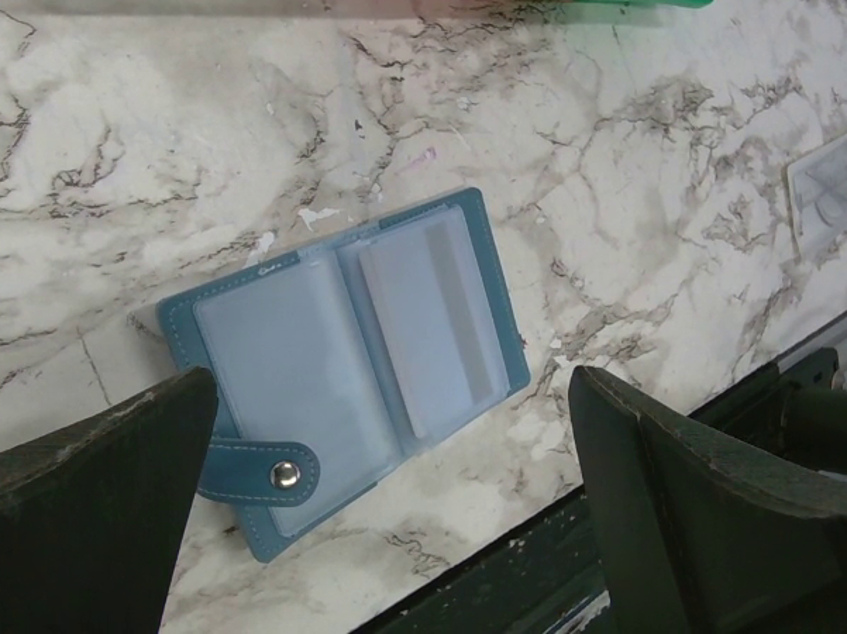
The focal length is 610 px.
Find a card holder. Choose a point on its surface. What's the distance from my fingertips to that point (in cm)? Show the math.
Where the fingertips would meet: pixel (394, 380), depth ≈ 14.9 cm
Card holder: pixel (354, 338), depth ≈ 24.8 cm
Forward = object depth - fingertip depth = 24.8 - 14.9 = 9.9 cm
Right of the fingertips ≈ -2.1 cm
Down from the fingertips ≈ -0.4 cm
Total distance = sqrt(forward^2 + right^2 + down^2) = sqrt(9.9^2 + (-2.1)^2 + (-0.4)^2) = 10.1 cm
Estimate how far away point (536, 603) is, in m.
0.326
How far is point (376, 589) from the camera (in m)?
0.268
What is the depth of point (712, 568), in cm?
8.0
